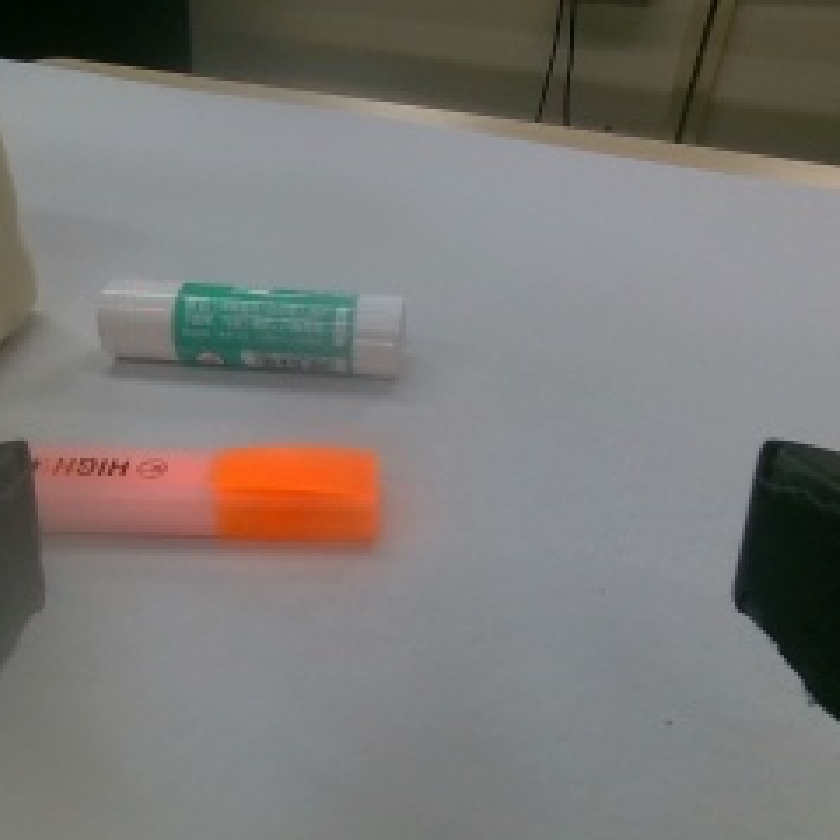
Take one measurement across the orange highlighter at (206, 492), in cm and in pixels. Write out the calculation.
Physical span: about 2.1 cm
Edge pixels: (206, 453), (206, 537)
Apparent span = 537 - 453 = 84 px
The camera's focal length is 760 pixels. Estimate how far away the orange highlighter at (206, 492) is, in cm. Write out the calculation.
Distance = focal length * physical span / apparent span = 760 * 2.1 / 84 = 19.0 cm
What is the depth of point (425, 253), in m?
0.31
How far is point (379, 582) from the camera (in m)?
0.18
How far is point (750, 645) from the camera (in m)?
0.16
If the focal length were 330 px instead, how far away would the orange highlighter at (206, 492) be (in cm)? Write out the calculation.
Distance = focal length * physical span / apparent span = 330 * 2.1 / 84 = 8.2 cm
